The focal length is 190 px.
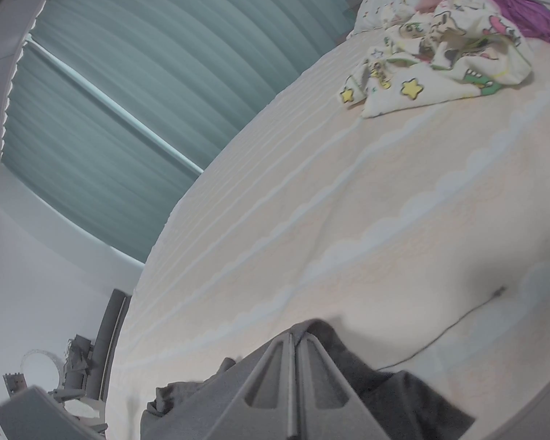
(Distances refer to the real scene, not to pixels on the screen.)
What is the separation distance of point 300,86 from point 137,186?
1618mm

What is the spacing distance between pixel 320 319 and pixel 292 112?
1.609 feet

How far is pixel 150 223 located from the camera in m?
1.782

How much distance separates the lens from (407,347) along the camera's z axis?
0.206 ft

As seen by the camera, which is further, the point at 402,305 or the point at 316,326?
the point at 316,326

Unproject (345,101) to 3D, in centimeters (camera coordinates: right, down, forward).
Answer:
(9.4, -16.7, 23.1)

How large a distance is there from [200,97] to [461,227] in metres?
1.555

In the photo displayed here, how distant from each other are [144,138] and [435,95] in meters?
1.747

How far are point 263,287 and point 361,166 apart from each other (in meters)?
0.139

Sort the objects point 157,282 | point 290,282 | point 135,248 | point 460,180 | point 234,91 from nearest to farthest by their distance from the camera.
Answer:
point 460,180 → point 290,282 → point 157,282 → point 234,91 → point 135,248

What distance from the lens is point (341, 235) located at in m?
0.130

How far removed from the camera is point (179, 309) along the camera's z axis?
0.272 metres

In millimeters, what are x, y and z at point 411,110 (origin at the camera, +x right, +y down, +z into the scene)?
(133, -114, 147)

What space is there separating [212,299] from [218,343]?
0.202 ft

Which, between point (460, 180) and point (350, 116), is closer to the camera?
point (460, 180)

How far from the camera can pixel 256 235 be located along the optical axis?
0.222 m

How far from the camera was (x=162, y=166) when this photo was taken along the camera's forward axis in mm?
1458

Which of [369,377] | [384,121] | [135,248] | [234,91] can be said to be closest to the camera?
[369,377]

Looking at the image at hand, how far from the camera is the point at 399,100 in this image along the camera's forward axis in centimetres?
15.1

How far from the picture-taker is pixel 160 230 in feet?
6.051

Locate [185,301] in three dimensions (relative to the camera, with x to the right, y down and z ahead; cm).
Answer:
(-14.6, 12.7, 27.2)

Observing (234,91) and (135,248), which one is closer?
(234,91)

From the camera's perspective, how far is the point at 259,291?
161 millimetres
